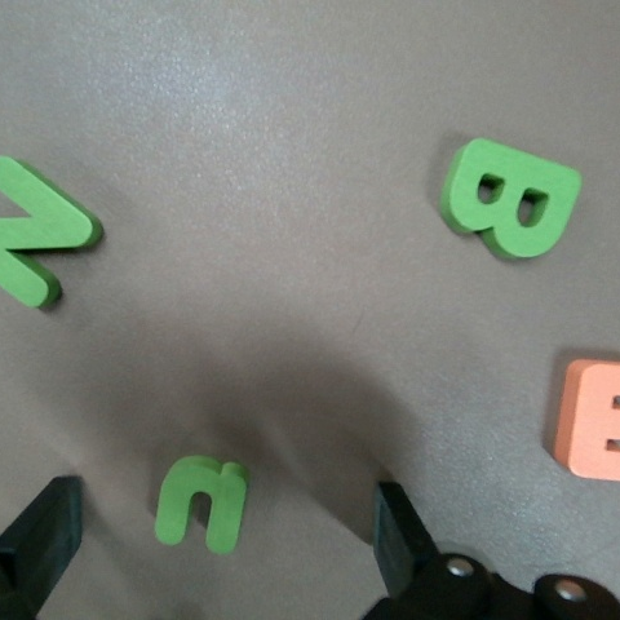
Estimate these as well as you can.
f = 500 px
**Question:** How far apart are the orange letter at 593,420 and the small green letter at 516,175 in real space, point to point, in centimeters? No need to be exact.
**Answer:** About 7 cm, straight-line.

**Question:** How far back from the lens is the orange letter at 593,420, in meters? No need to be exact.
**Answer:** 0.13 m from the camera.

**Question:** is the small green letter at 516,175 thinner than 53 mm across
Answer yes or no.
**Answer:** yes

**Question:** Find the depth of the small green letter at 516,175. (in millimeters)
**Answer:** It's 126 mm away.

